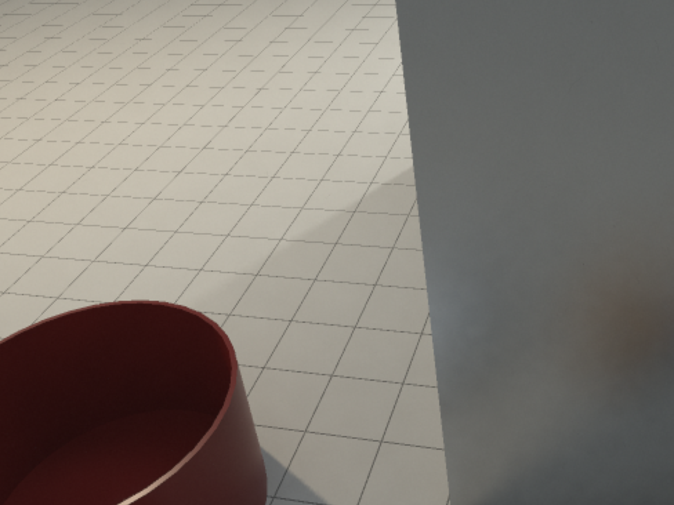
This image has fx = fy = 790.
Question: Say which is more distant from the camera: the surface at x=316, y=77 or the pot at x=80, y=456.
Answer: surface at x=316, y=77

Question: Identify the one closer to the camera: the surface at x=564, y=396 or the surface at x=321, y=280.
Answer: surface at x=564, y=396

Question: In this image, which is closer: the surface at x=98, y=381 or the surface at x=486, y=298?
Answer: surface at x=486, y=298

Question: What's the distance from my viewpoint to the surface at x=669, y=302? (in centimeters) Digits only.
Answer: 34.3

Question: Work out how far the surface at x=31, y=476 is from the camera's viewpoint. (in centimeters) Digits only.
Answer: 53.2

